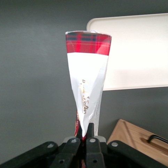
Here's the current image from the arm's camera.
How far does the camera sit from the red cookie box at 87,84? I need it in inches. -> The red cookie box at 87,84 appears at a camera distance of 5.2 inches.
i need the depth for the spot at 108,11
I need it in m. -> The z-distance from the camera to the spot at 108,11 is 0.480 meters.
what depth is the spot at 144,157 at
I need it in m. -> In this image, the depth of the spot at 144,157 is roughly 0.090 meters.
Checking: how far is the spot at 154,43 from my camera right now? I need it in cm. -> The spot at 154,43 sits 48.0 centimeters from the camera.
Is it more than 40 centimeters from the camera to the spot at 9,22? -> yes
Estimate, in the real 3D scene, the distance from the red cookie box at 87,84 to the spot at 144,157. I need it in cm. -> The vector from the red cookie box at 87,84 to the spot at 144,157 has a length of 7.6 centimeters.
